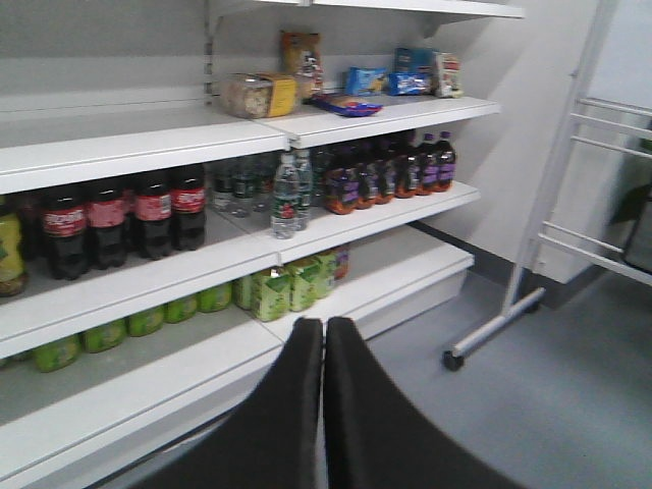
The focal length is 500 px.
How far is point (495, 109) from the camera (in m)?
1.657
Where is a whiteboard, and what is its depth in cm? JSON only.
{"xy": [621, 80], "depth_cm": 126.8}
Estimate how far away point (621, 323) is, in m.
1.870
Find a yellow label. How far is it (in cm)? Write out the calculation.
Pixel: (283, 86)
Endpoints: (275, 73), (285, 114)
Size in the image = sqrt((285 - 275)^2 + (114 - 73)^2) = 42 px
Real size: about 9.9 cm
Depth = focal length * real size / size in the image = 500 * 9.9 / 42 = 117.9 cm
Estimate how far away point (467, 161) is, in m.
2.023
